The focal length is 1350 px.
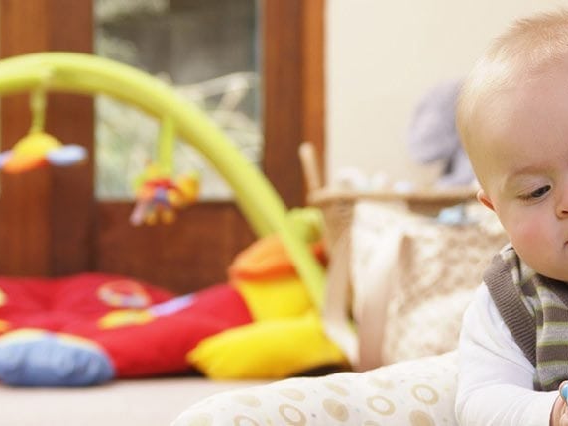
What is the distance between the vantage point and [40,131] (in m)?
2.92

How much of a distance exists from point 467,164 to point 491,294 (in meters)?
1.65

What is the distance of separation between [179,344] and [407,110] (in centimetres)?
80

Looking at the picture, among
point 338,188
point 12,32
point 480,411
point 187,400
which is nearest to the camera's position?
point 480,411

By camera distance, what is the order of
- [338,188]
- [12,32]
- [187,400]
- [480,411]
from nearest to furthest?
[480,411], [187,400], [338,188], [12,32]

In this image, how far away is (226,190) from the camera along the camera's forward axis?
3312 mm

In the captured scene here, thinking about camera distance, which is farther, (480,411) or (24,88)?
(24,88)

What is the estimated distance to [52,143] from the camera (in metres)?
2.81

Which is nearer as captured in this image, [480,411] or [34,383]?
[480,411]

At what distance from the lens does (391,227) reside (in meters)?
2.50

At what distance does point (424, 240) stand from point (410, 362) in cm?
112

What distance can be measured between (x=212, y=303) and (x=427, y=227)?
654 millimetres

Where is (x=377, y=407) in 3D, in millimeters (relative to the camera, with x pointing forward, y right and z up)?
(1088, 75, -157)

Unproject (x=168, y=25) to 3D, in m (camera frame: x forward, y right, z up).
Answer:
(3.27, -0.28, 0.45)

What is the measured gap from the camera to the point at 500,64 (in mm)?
1001

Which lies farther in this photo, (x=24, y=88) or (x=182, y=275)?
(x=182, y=275)

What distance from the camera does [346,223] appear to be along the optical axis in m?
2.66

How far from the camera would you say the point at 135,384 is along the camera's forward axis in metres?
2.53

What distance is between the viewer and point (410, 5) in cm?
304

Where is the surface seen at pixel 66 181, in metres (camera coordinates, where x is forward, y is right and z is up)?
(3.27, -0.51, 0.07)

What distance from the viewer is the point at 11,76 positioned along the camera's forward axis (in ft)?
9.05

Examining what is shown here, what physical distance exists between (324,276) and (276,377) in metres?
0.31

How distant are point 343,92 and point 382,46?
0.14 m
